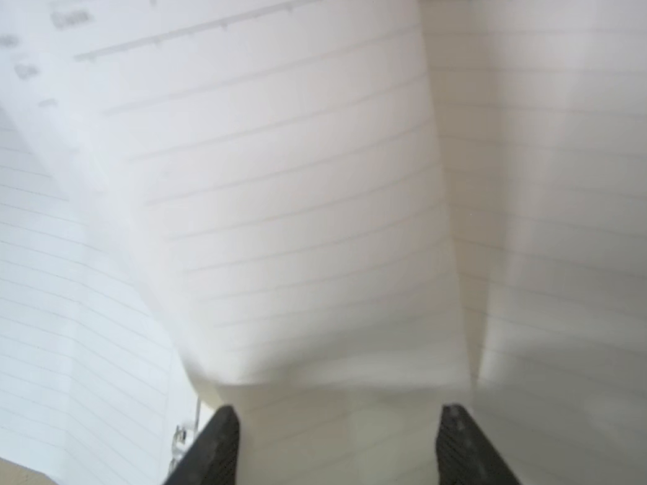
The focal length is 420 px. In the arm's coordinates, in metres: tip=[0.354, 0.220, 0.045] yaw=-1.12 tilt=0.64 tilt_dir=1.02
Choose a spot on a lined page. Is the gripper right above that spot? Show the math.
Lined page: pixel (72, 398)
Where the gripper would land: (381, 393)
Error right in the image ≈ -0.146 m
Error up in the image ≈ -0.026 m
Image right, in the arm's axes = (cos(yaw), sin(yaw)) = (cos(-1.12), sin(-1.12)) = (0.436, -0.900)
Image up, in the arm's axes = (-sin(yaw), cos(yaw)) = (0.900, 0.436)
Move = error right × image right + error up × image up = -0.146 × (0.436, -0.900) + (-0.026) × (0.900, 0.436) = (-0.087, 0.120) m
New position = tip + move = (0.354, 0.220) + (-0.087, 0.120) = (0.267, 0.340) m
Length of the move = √((-0.087)² + 0.120²) = 0.148 m
Lined up (within 0.02 m)? 0.148 ≥ 0.02, so no
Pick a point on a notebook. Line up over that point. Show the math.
Notebook: pixel (489, 158)
Where the gripper would land: (381, 393)
Error right in the image ≈ 0.031 m
Error up in the image ≈ 0.063 m
Image right, in the arm's axes = (cos(yaw), sin(yaw)) = (cos(-1.12), sin(-1.12)) = (0.436, -0.900)
Image up, in the arm's axes = (-sin(yaw), cos(yaw)) = (0.900, 0.436)
Move = error right × image right + error up × image up = 0.031 × (0.436, -0.900) + 0.063 × (0.900, 0.436) = (0.070, 0.000) m
New position = tip + move = (0.354, 0.220) + (0.070, 0.000) = (0.424, 0.220) m
Length of the move = √(0.070² + 0.000²) = 0.070 m
Lined up already (within 0.02 m)? 0.070 ≥ 0.02, so no
